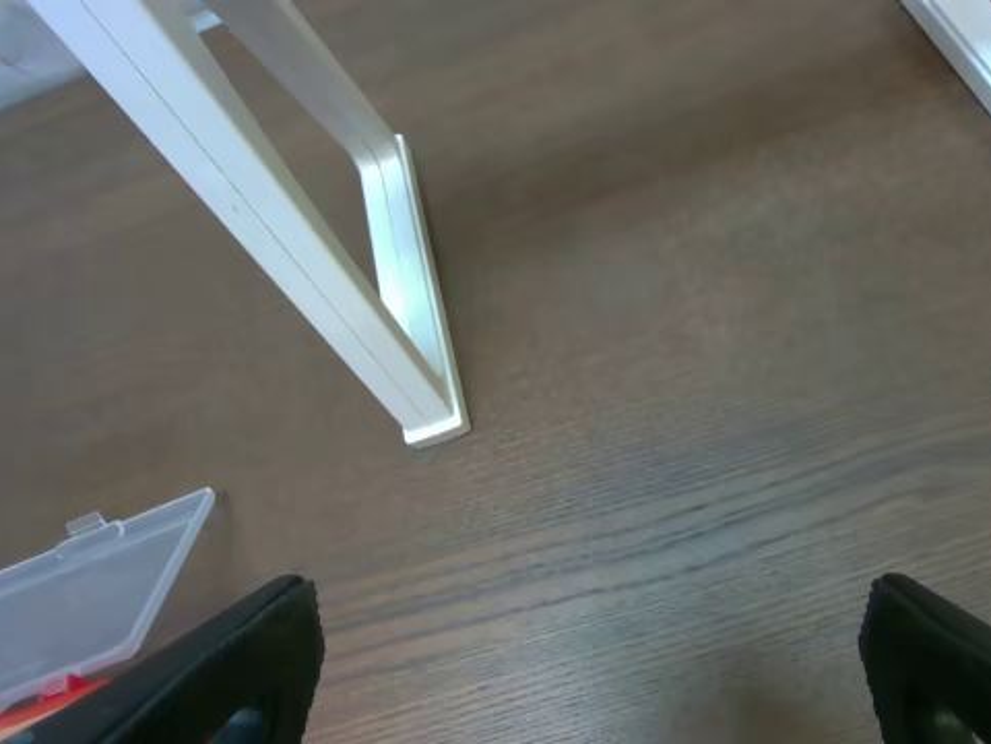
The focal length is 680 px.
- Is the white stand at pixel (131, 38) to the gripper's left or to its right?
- Left for the white stand at pixel (131, 38).
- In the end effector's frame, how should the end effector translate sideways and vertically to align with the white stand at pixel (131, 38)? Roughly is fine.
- In the gripper's own frame, pointing the fingers straight at the white stand at pixel (131, 38) calls for a shift of 0.10 metres to the left and 0.07 metres up.
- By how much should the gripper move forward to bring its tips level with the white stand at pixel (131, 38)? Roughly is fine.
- The white stand at pixel (131, 38) is 0.09 metres ahead.
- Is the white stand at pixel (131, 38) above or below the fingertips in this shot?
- In the shot, the white stand at pixel (131, 38) is above the fingertips.
